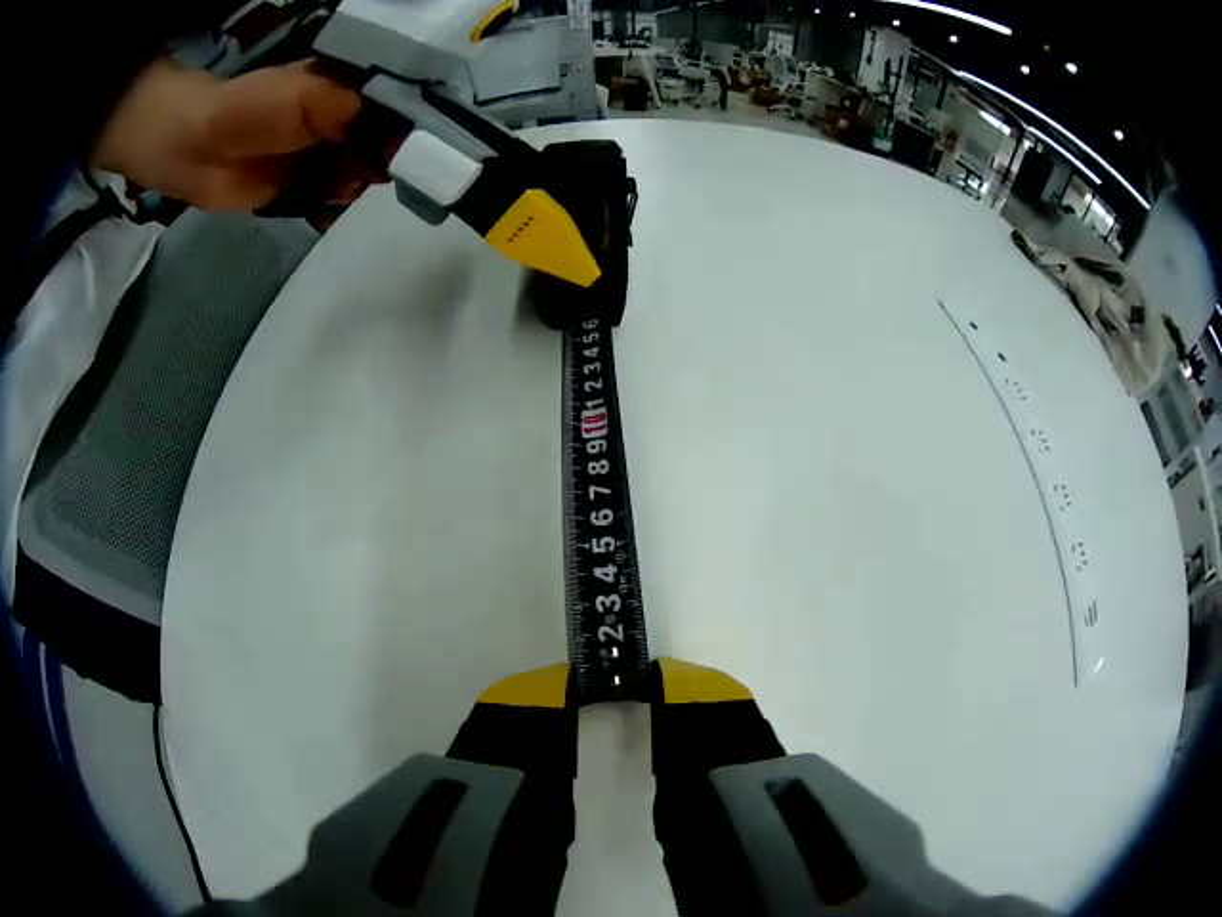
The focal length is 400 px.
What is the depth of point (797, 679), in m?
0.123
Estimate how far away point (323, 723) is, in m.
0.112
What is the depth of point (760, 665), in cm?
12.6
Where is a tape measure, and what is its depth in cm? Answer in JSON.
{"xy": [608, 648], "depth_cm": 11.2}
